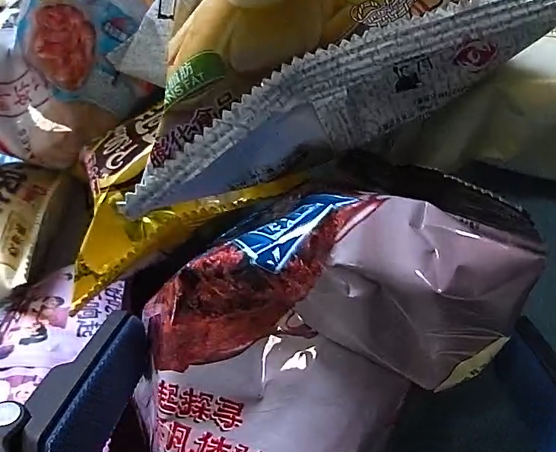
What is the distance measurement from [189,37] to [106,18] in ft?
0.299

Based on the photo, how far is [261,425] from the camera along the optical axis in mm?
81

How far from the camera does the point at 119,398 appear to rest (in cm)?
9.4

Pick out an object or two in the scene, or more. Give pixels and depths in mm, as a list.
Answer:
- mauve bag (293, 373): 83 mm

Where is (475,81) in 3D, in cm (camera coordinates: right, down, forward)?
(4.8, -3.5, 10.4)

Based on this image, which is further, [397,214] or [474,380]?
[474,380]

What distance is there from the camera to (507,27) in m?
0.087

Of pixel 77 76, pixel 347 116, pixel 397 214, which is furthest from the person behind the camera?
pixel 77 76

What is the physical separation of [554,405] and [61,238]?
0.594 feet

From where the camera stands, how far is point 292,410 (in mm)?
81

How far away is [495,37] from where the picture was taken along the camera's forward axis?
0.296ft

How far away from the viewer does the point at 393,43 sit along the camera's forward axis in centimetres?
9.3

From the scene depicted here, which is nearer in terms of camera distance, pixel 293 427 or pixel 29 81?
pixel 293 427

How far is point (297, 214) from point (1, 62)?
15.3cm

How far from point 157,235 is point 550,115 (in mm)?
113

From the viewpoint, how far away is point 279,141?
0.104 m

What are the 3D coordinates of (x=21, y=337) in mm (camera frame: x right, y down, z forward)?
(-81, 36, 129)

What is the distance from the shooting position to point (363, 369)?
0.083m
